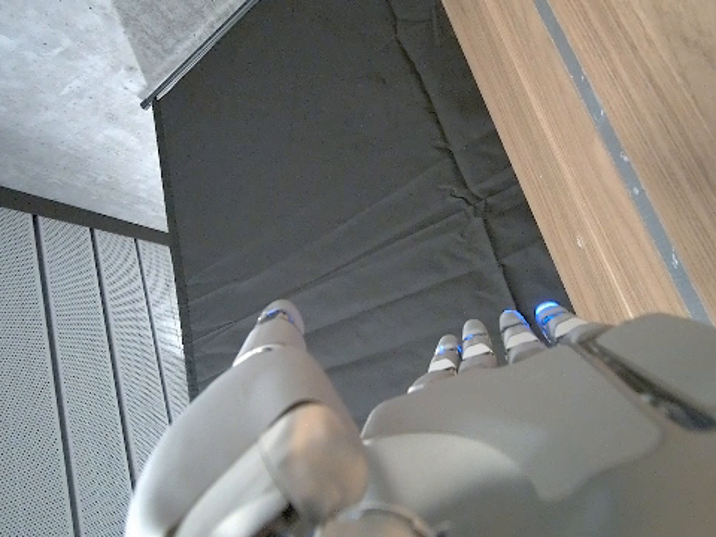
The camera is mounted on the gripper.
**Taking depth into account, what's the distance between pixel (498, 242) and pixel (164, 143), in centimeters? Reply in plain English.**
Between pixel (498, 242) and pixel (164, 143), the distance is 99 cm.

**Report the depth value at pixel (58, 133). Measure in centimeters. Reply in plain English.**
The camera is separated from pixel (58, 133) by 115 cm.

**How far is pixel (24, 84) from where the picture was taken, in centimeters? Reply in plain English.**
The z-distance from the camera to pixel (24, 84) is 100 cm.

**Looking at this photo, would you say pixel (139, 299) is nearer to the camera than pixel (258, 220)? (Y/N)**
N

